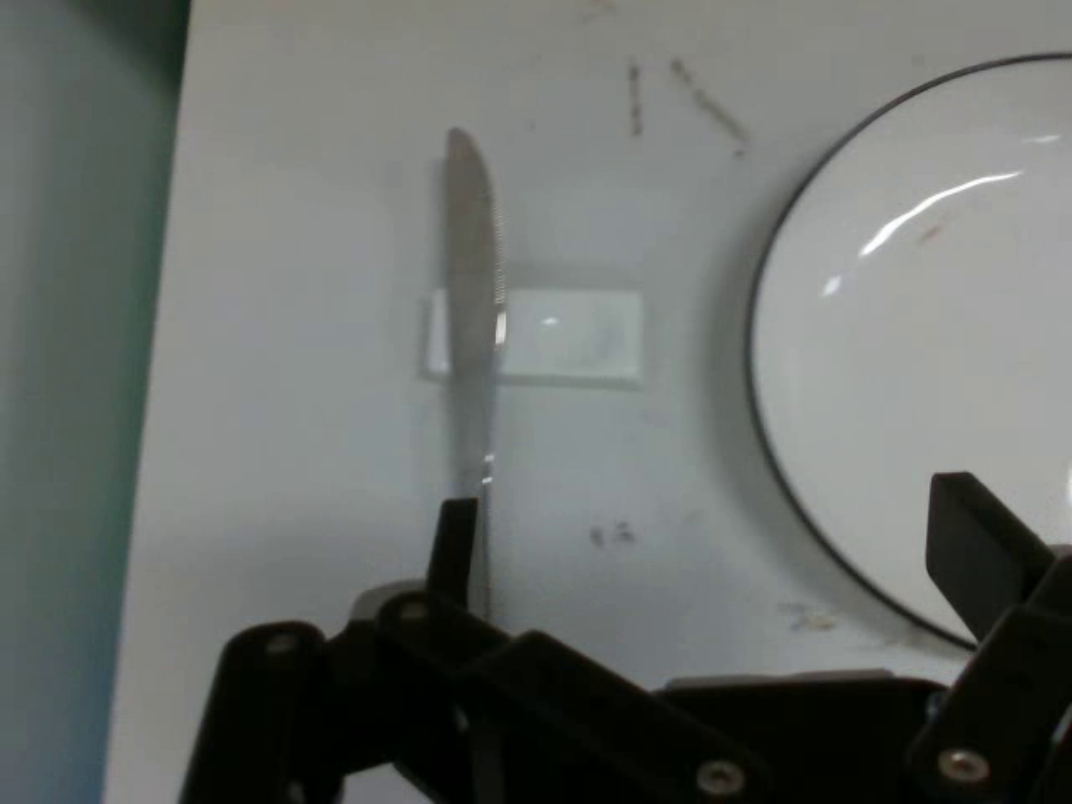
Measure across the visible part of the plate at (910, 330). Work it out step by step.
Physical size ≈ 15.7 cm
Opposite edges: (910, 92), (910, 615)
Apparent size = 615 − 92 = 523 px
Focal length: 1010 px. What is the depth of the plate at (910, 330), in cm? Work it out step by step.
Distance = focal length × physical size / apparent size = 1010 × 15.7 / 523 = 30.3 cm
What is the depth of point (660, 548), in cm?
33.7
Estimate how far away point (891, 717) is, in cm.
10.8
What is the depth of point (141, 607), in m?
0.370
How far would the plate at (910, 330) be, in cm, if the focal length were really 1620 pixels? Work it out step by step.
Distance = focal length × physical size / apparent size = 1620 × 15.7 / 523 = 48.6 cm
